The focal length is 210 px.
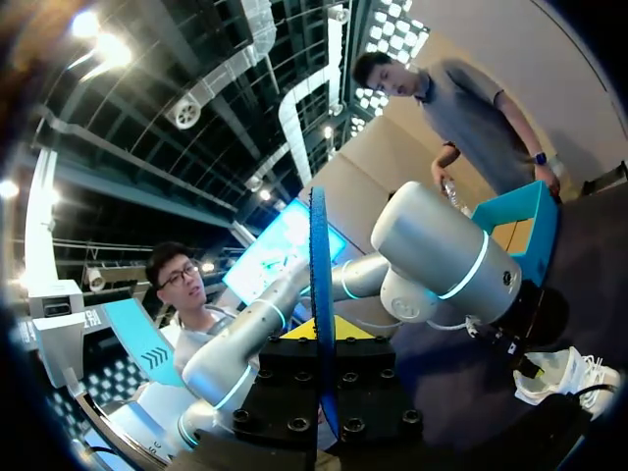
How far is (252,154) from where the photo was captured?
20.203ft

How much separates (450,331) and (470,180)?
210.2 cm

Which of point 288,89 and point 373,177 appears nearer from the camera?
point 373,177

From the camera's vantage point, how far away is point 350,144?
2.054m

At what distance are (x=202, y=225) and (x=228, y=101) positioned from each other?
14.659 ft

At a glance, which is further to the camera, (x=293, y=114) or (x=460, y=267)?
(x=293, y=114)

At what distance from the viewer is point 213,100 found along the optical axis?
3654 mm

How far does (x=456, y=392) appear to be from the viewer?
13.75 inches

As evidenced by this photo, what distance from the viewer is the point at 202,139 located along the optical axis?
179.45 inches

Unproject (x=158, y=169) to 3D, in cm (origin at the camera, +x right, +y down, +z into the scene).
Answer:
(-457.6, -194.5, 393.3)

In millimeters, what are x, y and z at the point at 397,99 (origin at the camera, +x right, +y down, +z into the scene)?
(779, -1575, 1810)

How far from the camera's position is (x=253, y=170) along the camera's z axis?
655.4 centimetres

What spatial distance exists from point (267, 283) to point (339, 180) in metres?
1.236

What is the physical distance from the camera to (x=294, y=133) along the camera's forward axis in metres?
6.105

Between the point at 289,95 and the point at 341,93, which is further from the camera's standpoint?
the point at 341,93

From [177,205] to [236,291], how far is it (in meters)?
5.182

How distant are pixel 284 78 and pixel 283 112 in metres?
1.145

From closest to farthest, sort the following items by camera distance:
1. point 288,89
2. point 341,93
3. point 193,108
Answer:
1. point 193,108
2. point 288,89
3. point 341,93

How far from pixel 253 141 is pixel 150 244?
4.715m

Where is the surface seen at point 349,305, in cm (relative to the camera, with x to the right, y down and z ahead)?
(22.8, 66.7, 206.2)

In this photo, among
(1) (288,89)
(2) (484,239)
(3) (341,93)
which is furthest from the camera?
(3) (341,93)

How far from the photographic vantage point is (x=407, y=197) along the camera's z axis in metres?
0.197

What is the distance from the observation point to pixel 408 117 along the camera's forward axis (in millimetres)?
1897
